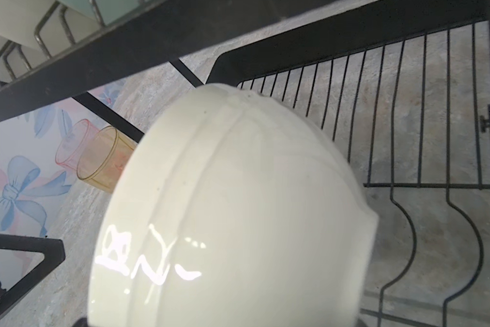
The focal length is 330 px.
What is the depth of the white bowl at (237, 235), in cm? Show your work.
Real span: about 6.7 cm
Edges: (100, 231), (361, 291)
Span in pixels = sqrt((361 - 100)^2 + (291 - 231)^2) = 268 px
Depth = focal length * real span / span in pixels = 330 * 6.7 / 268 = 8.2 cm
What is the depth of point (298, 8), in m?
0.089
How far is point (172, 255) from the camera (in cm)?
7.5
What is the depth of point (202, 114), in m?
0.093
